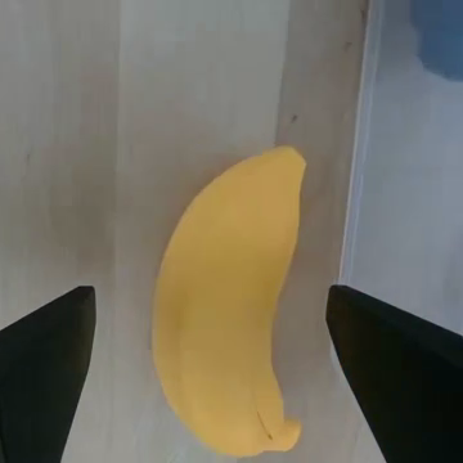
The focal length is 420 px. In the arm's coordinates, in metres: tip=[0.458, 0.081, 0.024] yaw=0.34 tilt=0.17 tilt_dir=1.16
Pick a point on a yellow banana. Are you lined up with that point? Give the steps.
Yellow banana: pixel (228, 256)
Going straight down, the gripper lands at: (216, 308)
Error right in the picture ≈ 0.003 m
Error up in the picture ≈ 0.014 m
Picture right, in the arm's axes = (cos(yaw), sin(yaw)) = (cos(0.34), sin(0.34)) = (0.943, 0.333)
Picture up, in the arm's axes = (-sin(yaw), cos(yaw)) = (-0.333, 0.943)
Move = error right · picture right + error up · picture up = 0.003 · (0.943, 0.333) + 0.014 · (-0.333, 0.943) = (-0.002, 0.014) m
Target = tip + move = (0.458, 0.081) + (-0.002, 0.014) = (0.456, 0.095) m
Length of the move = √((-0.002)² + 0.014²) = 0.014 m
Lined up (within 0.02 m)? 0.014 < 0.02, so yes
